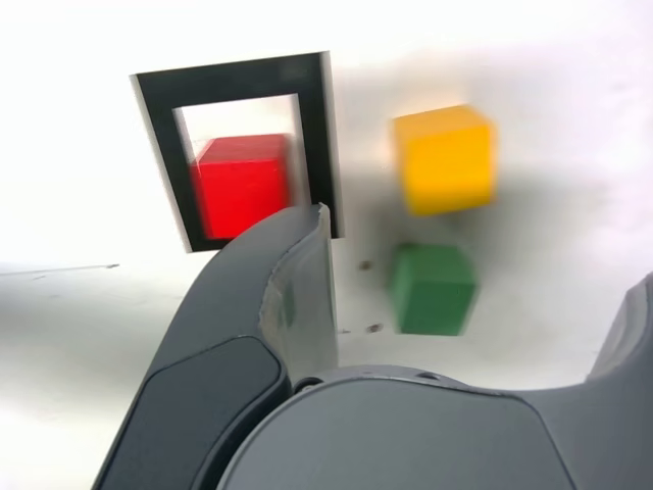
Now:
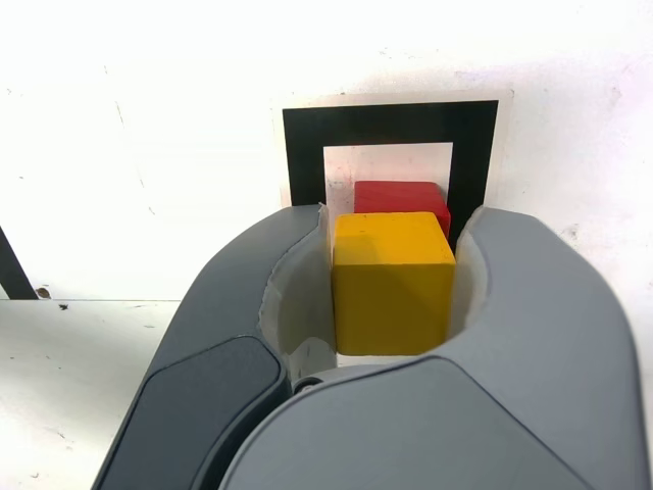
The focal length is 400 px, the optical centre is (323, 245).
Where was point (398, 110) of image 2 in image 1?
[239, 67]
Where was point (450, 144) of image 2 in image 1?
[295, 95]
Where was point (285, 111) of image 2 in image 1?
[137, 76]
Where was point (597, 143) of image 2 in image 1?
[424, 86]
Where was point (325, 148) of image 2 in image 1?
[182, 108]
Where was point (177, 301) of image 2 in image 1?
[76, 269]
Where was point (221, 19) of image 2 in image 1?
out of view
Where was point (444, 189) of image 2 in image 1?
[297, 139]
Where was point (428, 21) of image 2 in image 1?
out of view
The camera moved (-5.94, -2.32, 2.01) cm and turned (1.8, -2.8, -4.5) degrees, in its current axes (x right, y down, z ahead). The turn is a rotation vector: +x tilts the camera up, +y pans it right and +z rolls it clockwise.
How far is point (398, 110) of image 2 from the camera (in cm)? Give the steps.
Same point in image 1: (239, 67)
Lens distortion: small
Corrected for the turn = (239, 67) rotated by (-1.8, 2.8, 4.5) degrees = (274, 78)
Parallax in x = 274 - 398 = -124 px
Pixels from centre = 274 - 323 = -49 px
Depth = (focal length · move right - pixels from centre · move ahead) / parallax = (400 · (-5.94) - (-49) · 2.01) / (-124) = (-2376 - (-98.49)) / (-124) = -2277.51 / (-124) = 18.4 cm
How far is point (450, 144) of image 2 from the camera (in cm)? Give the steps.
Same point in image 1: (295, 95)
Lens distortion: small
Corrected for the turn = (295, 95) rotated by (-1.8, 2.8, 4.5) degrees = (326, 108)
Parallax in x = 326 - 450 = -124 px
Pixels from centre = 326 - 323 = 3 px
Depth = (focal length · move right - pixels from centre · move ahead) / parallax = (400 · (-5.94) - 3 · 2.01) / (-124) = (-2376 - 6.03) / (-124) = -2382.03 / (-124) = 19.2 cm
